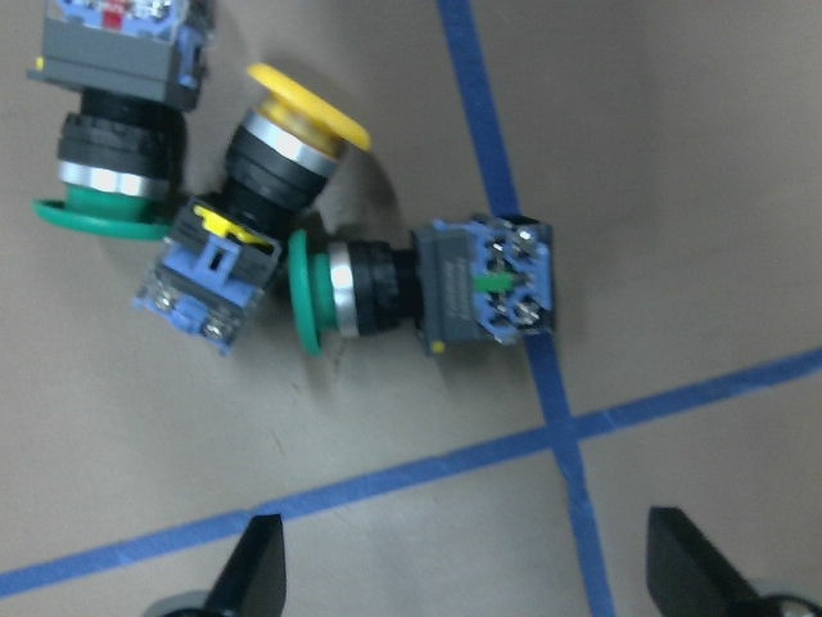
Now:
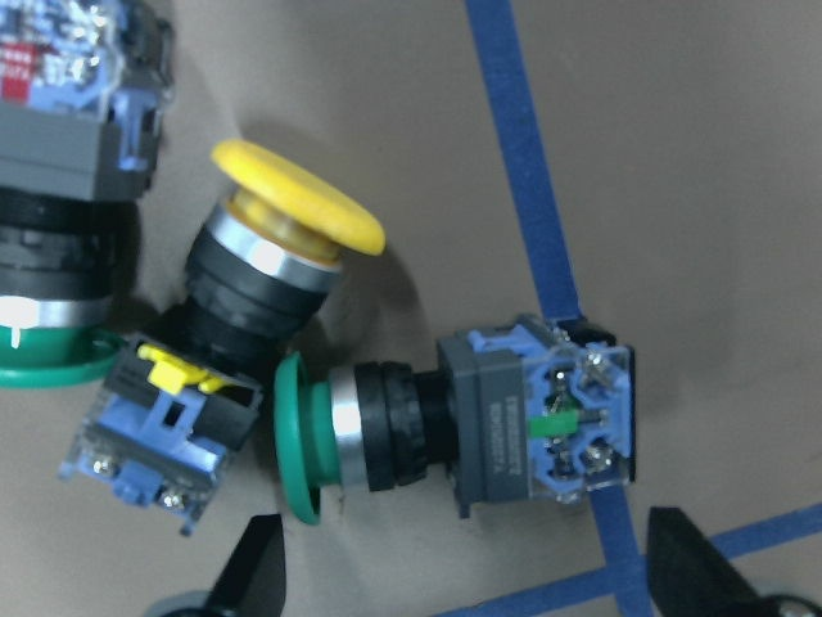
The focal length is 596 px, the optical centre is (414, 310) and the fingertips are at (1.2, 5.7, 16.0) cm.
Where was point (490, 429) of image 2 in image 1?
[445, 282]
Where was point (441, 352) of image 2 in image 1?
[412, 236]
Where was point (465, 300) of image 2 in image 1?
[432, 200]
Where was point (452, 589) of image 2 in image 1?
[423, 438]
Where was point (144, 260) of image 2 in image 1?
[190, 165]
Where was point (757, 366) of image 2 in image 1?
[657, 262]
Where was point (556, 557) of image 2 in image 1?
[505, 414]
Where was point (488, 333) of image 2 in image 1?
[447, 221]
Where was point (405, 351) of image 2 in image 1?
[385, 236]
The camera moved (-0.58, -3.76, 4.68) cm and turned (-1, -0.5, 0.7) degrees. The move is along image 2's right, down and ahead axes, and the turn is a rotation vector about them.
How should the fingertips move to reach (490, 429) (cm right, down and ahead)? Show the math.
In image 1: (445, 282)
Lens distortion: small
Corrected for the turn = (445, 282) rotated by (1, 0.5, -0.7) degrees = (450, 271)
Shift in y = 271 - 429 = -158 px
Pixels from centre = 271 - 310 = -39 px
Depth = (focal length * move down - pixels from centre * move ahead) / shift = (596 * (-3.76) - (-39) * 4.68) / (-158) = (-2240.96 - (-182.52)) / (-158) = -2058.44 / (-158) = 13.0 cm
Right of the camera = (x - centre x) * depth / focal length = (490 - 414) * 13.0 / 596 = 1.7 cm
Down from the camera = (y - centre y) * depth / focal length = (429 - 310) * 13.0 / 596 = 2.6 cm
From the fingertips = (right, down, depth) - fingertips = (1.7, 2.6, 13.0) - (1.2, 5.7, 16.0) = (0.5, -3.1, -3.0) cm
Between the fingers? no
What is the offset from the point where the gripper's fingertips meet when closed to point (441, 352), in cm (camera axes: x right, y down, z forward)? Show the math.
In image 1: (412, 236)
Lens distortion: small
Corrected for the turn = (412, 236) rotated by (1, 0.5, -0.7) degrees = (416, 225)
Shift in y = 225 - 352 = -127 px
Pixels from centre = 225 - 310 = -85 px
Depth = (focal length * move down - pixels from centre * move ahead) / shift = (596 * (-3.76) - (-85) * 4.68) / (-127) = (-2240.96 - (-397.8)) / (-127) = -1843.16 / (-127) = 14.5 cm
Right of the camera = (x - centre x) * depth / focal length = (441 - 414) * 14.5 / 596 = 0.7 cm
Down from the camera = (y - centre y) * depth / focal length = (352 - 310) * 14.5 / 596 = 1.0 cm
From the fingertips = (right, down, depth) - fingertips = (0.7, 1.0, 14.5) - (1.2, 5.7, 16.0) = (-0.5, -4.7, -1.5) cm
Between the fingers? no
